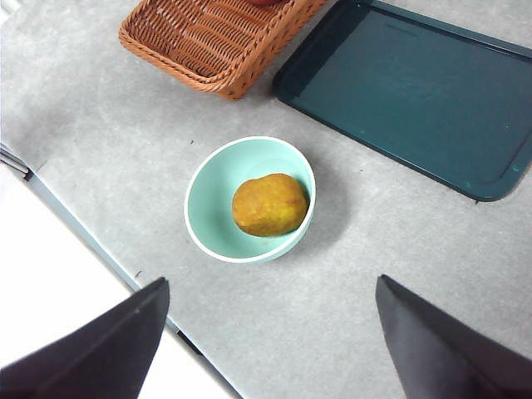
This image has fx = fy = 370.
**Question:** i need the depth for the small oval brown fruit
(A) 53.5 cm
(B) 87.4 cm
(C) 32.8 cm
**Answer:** C

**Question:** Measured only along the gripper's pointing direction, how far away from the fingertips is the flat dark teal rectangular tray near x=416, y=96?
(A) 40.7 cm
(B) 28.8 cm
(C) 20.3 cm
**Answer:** B

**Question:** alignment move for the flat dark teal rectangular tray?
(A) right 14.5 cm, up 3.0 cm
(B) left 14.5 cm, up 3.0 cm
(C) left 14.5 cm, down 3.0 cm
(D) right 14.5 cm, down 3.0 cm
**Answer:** A

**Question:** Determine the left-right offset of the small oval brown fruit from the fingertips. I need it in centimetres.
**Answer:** Left 0.4 cm

